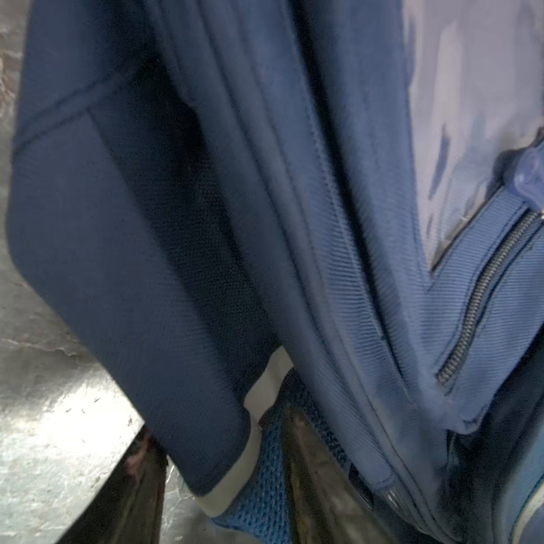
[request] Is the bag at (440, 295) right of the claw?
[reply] yes
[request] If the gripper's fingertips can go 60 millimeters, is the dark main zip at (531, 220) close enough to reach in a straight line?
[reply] no
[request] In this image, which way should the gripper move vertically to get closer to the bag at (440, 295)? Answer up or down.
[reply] up
